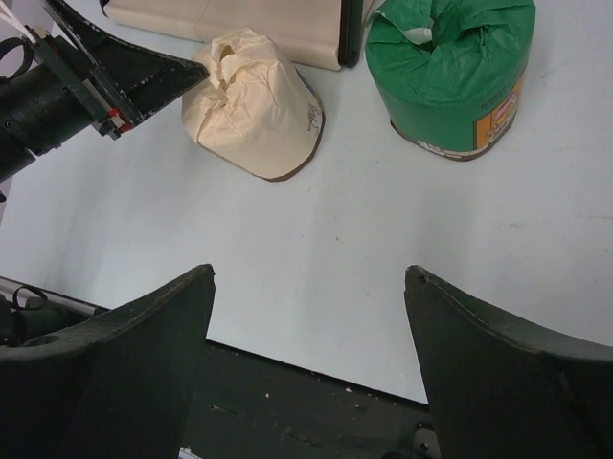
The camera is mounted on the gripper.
If the arm must grab whichever item is horizontally nearer the left edge of the image, which does it take, the green roll at (447, 59) or the tan paper towel roll at (254, 114)?
A. the tan paper towel roll
B. the green roll
A
Which side edge of the image, right or left, would the green roll at (447, 59) reach first if pushed sideways along the shortest route out?
A. right
B. left
A
